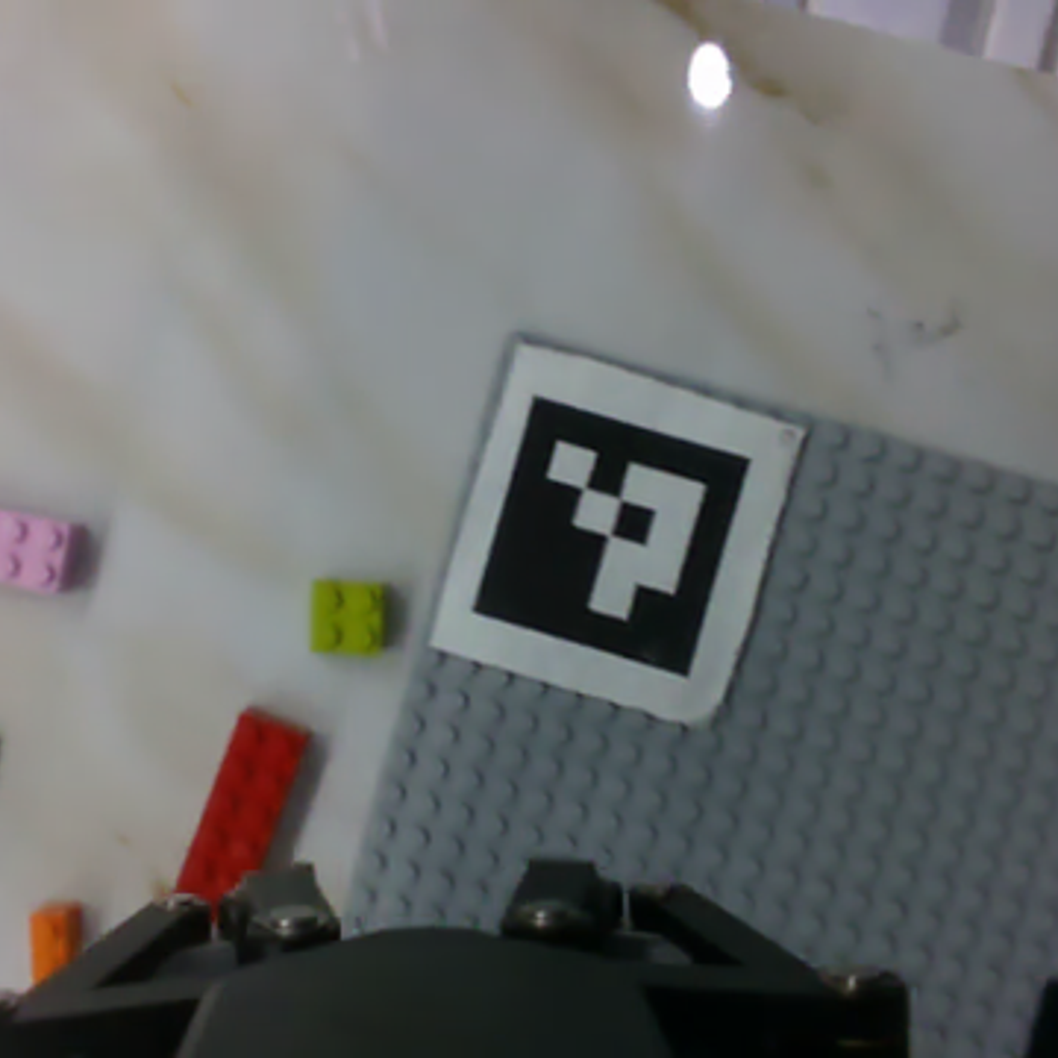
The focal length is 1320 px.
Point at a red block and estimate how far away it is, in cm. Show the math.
Position in the image: (268, 745)
Edges: (208, 797), (277, 823)
Size in the image = sqrt((277 - 208)^2 + (823 - 797)^2) = 74 px
True size ≈ 1.6 cm
Distance from the camera = focal length * true size / size in the image = 1320 * 1.6 / 74 = 28.5 cm
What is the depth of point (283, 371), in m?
0.302
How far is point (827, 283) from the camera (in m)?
0.295
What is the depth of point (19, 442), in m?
0.305
